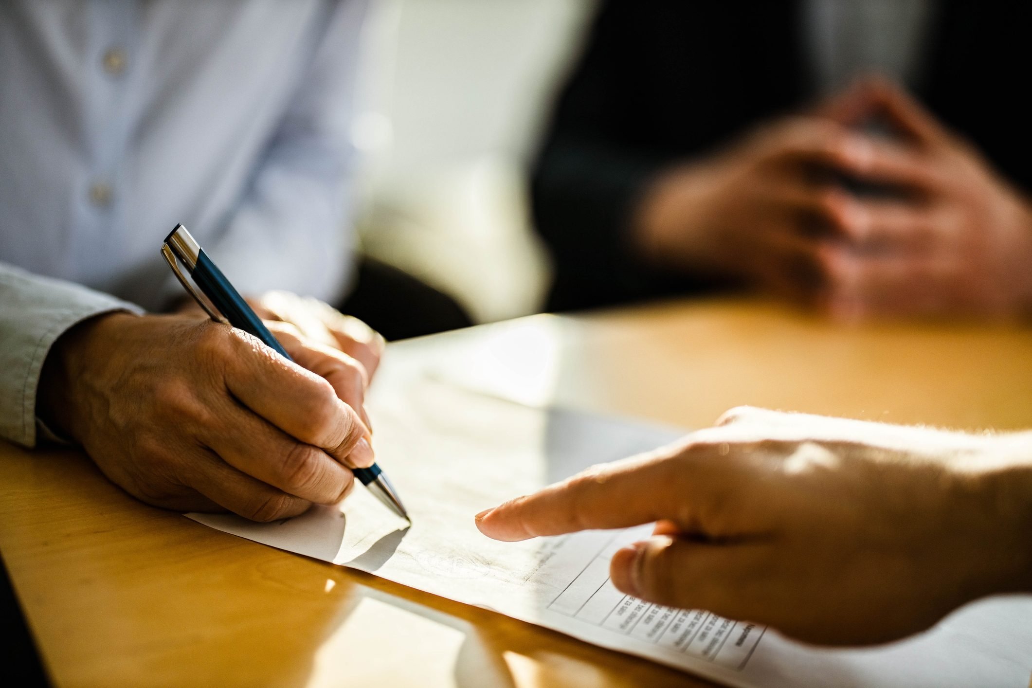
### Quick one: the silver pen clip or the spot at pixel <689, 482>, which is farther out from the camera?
The silver pen clip

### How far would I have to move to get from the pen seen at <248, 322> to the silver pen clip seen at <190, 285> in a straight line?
2 cm

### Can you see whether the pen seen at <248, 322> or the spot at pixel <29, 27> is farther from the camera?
The spot at pixel <29, 27>

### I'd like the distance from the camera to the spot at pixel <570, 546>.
32 cm

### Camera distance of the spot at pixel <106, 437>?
32 cm

